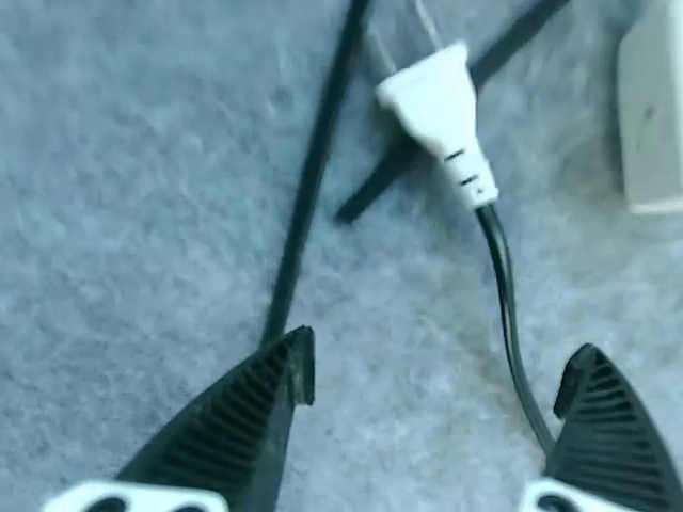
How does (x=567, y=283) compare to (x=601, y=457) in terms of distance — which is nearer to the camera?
(x=601, y=457)

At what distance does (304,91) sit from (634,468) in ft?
0.361

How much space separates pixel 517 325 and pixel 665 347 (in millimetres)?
47

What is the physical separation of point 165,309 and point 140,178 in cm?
3.6

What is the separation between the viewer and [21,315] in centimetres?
13.2

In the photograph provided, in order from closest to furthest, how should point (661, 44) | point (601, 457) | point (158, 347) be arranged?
point (601, 457) < point (661, 44) < point (158, 347)

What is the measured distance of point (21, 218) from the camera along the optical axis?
5.04 inches

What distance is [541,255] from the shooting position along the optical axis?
139 millimetres

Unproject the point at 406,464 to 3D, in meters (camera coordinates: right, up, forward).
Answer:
(0.016, -0.063, 0.146)

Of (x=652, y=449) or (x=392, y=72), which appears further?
(x=392, y=72)

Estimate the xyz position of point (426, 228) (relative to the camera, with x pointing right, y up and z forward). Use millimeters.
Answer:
(21, 8, 136)

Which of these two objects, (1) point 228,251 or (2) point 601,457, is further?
(1) point 228,251

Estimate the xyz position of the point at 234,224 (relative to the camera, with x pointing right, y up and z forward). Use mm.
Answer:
(-33, 9, 132)

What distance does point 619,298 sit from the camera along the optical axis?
0.142 m

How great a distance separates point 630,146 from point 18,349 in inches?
6.87

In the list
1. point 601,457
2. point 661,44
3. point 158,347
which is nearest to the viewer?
point 601,457

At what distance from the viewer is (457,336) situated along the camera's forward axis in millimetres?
141

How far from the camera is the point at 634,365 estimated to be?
0.145 m

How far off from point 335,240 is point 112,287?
6.2 centimetres

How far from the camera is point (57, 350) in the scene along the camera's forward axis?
0.134 meters

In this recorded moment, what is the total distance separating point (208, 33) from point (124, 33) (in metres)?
0.021

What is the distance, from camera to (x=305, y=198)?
13.2 centimetres

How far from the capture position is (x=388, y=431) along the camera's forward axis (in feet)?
0.472
